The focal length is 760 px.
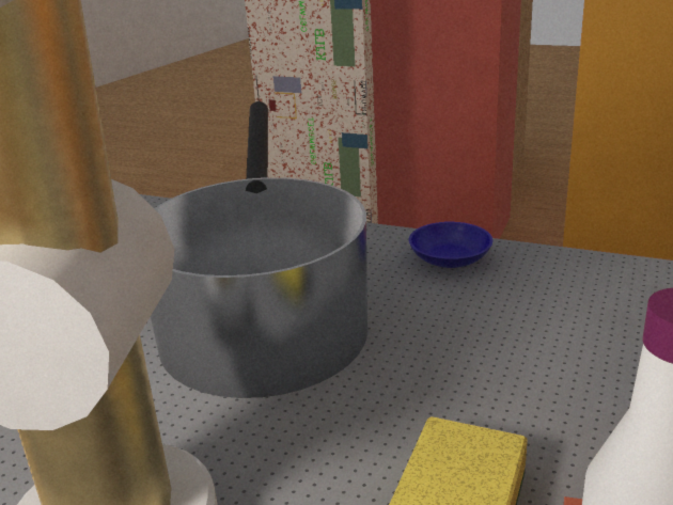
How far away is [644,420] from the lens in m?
0.304

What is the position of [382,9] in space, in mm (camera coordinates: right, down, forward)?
(131, -688, 2152)

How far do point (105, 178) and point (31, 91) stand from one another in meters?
0.061

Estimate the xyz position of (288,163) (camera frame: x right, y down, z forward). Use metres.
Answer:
(-0.123, -0.231, 1.989)

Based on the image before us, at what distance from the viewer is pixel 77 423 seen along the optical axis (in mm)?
406

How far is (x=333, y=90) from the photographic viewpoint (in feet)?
6.054

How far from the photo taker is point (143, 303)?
0.406m

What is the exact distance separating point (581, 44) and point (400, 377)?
1.264m

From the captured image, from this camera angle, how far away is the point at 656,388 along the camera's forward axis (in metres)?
0.295

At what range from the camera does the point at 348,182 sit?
194.4 cm

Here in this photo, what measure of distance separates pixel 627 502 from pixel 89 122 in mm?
290

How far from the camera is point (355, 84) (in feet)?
5.962

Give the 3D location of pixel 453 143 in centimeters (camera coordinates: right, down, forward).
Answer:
(34.5, -32.2, 225.1)

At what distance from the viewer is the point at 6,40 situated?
1.041ft

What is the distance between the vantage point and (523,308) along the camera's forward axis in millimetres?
726
